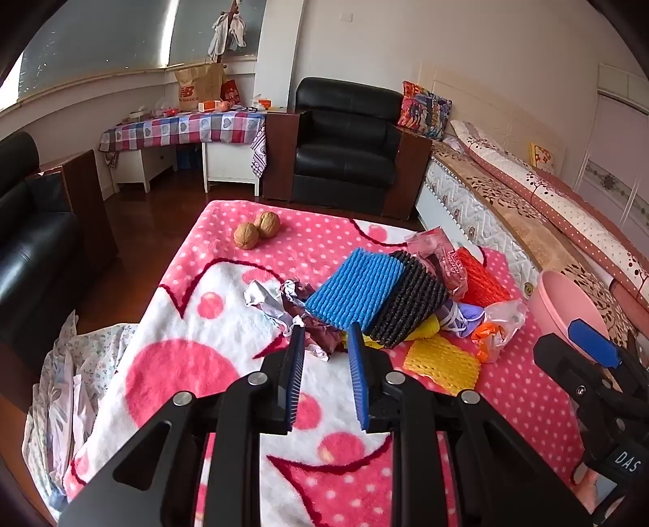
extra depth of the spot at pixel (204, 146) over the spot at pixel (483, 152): 188 mm.
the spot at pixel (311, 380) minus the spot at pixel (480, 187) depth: -609 mm.
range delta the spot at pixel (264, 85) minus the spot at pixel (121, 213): 279 mm.
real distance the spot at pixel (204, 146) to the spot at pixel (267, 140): 431 mm.
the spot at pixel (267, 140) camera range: 1198 mm.
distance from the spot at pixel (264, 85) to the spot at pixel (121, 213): 1356 mm.
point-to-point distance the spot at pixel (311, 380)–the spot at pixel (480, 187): 956 mm.
